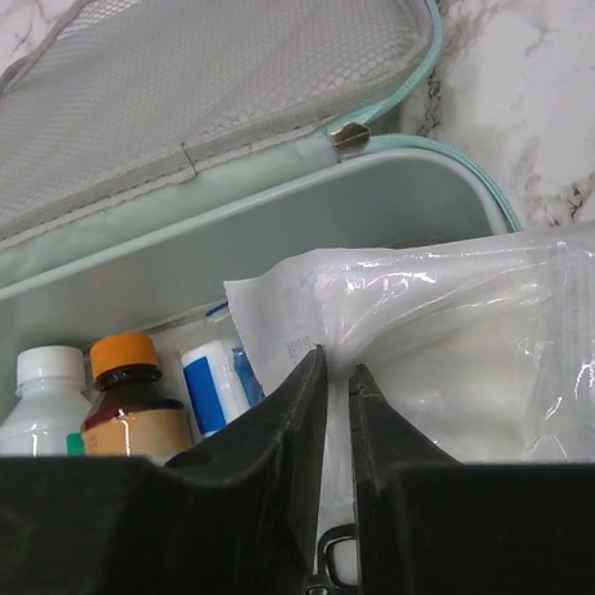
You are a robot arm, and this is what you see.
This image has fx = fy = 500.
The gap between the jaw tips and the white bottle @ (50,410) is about 0.155 metres.
